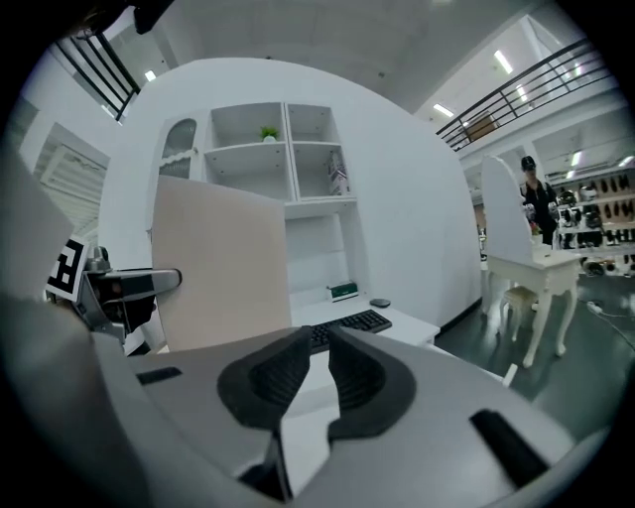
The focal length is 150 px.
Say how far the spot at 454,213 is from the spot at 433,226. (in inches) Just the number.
18.5
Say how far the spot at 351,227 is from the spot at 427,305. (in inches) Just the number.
40.3
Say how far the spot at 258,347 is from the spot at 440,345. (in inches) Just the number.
68.8
